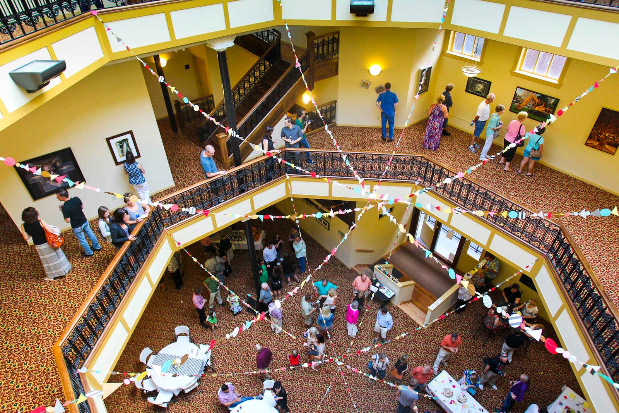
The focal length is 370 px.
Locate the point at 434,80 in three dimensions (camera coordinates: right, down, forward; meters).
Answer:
(3.50, -3.52, 10.37)

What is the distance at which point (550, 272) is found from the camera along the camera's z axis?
616 cm

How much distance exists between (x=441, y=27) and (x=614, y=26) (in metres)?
2.93

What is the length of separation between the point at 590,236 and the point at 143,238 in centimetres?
803

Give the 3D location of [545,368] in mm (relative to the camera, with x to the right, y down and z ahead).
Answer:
(5398, 3698, 8461)

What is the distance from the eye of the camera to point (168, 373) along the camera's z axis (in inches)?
315

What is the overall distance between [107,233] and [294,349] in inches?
200

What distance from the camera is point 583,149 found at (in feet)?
26.1

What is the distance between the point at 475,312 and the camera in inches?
388

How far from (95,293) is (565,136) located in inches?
374

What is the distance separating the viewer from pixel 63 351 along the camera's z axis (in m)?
4.30

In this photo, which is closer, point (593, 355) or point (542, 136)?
point (593, 355)

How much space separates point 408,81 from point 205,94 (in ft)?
22.0

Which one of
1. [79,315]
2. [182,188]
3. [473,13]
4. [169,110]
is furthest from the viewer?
[169,110]

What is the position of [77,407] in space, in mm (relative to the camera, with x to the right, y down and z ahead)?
(-2592, 2250, 4137)

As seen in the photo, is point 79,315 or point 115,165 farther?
point 115,165

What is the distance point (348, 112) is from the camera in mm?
10656

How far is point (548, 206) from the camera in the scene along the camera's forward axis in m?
7.47

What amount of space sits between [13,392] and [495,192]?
7779mm

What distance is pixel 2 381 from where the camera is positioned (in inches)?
184

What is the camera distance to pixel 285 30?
1054 cm

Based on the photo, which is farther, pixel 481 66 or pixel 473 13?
pixel 481 66

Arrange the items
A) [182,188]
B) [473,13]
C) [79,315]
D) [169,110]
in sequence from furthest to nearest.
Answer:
1. [169,110]
2. [182,188]
3. [473,13]
4. [79,315]
